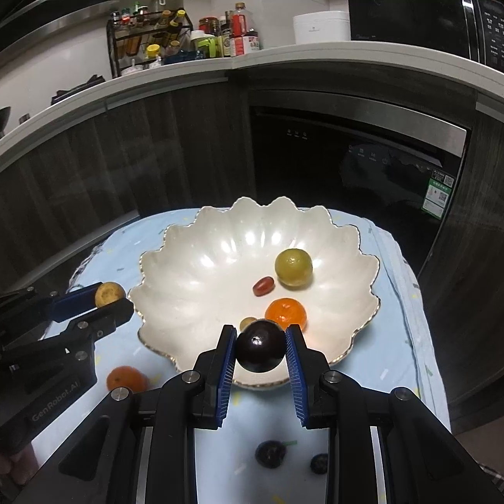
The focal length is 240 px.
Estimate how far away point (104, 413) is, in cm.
5.3
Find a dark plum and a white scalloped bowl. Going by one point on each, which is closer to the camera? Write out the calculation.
Dark plum: pixel (259, 346), depth ≈ 10.7 cm
White scalloped bowl: pixel (195, 264), depth ≈ 33.8 cm
Compare the depths: 10.7 < 33.8
Closer: dark plum
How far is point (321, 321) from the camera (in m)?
0.263
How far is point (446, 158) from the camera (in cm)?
26.9
